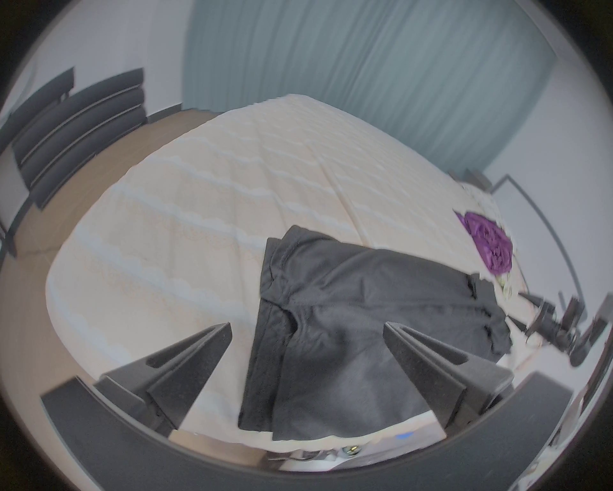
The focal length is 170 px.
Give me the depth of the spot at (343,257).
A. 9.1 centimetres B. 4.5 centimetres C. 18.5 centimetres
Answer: C
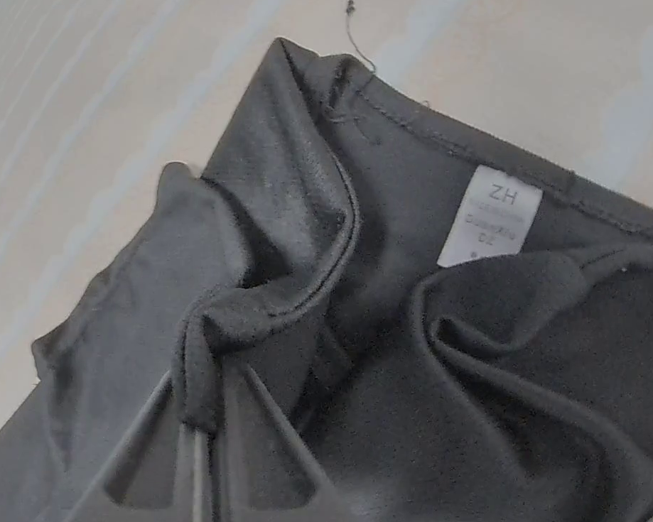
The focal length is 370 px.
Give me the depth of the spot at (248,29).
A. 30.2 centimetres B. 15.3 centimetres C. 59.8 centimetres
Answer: B
